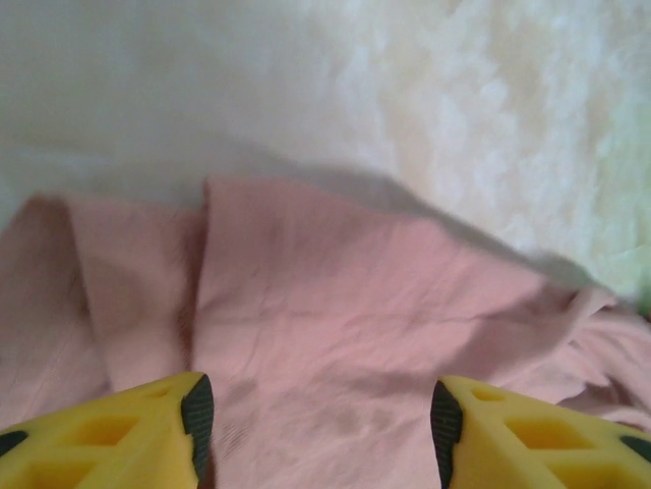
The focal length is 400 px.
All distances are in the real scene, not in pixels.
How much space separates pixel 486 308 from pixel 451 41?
0.12 metres

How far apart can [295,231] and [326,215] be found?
14 mm

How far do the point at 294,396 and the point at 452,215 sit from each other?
0.11 metres

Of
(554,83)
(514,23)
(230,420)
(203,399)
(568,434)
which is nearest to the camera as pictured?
(568,434)

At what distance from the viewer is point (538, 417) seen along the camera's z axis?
71 millimetres

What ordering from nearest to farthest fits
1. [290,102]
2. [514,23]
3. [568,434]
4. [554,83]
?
[568,434], [290,102], [514,23], [554,83]

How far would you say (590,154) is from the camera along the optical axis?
0.27m

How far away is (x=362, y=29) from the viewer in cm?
15.4

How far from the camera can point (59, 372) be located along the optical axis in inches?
4.11

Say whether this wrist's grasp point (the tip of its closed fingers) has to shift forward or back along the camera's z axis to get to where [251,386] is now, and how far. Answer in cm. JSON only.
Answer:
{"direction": "forward", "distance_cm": 2.9}

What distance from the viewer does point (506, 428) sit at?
0.07 m

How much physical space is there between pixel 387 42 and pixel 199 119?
8.7cm

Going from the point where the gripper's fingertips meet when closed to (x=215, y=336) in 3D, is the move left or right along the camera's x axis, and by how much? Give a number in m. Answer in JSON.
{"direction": "left", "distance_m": 0.029}

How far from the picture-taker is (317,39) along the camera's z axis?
14.3 cm

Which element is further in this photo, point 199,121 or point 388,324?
point 388,324

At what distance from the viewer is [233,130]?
129 mm

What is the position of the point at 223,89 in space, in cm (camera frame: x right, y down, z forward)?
(-3.0, -5.0, 12.6)

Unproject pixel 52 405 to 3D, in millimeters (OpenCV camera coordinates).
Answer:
(-70, 42, 104)

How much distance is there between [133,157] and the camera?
11.3 centimetres

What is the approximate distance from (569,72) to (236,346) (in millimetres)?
259

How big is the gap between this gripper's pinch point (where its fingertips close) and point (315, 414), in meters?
0.05

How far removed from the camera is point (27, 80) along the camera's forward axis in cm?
9.8

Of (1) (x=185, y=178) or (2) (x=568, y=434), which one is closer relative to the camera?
(2) (x=568, y=434)

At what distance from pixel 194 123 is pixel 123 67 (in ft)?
0.08

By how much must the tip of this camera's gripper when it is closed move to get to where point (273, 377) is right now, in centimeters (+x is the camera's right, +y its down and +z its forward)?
(-1.6, 0.8, 3.6)

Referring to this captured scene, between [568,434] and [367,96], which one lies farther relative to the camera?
[367,96]

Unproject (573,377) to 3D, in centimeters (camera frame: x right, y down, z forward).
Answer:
(16.3, 8.3, 25.4)
